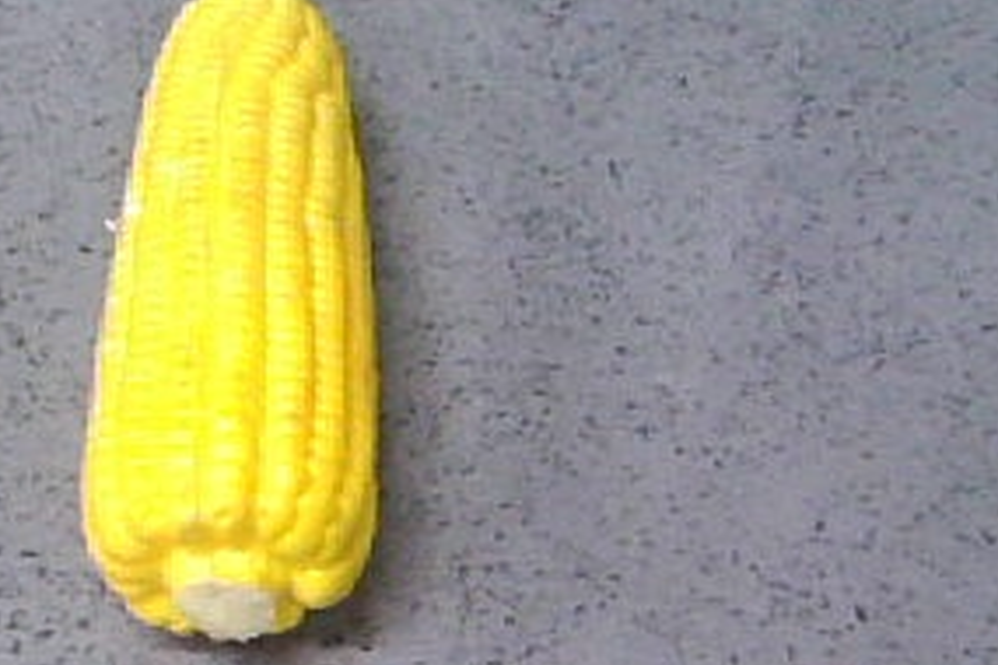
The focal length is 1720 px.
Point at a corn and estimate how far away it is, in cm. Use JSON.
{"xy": [232, 411], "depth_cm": 28.4}
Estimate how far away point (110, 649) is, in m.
0.308
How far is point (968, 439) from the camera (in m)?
0.346
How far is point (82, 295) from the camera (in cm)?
36.4
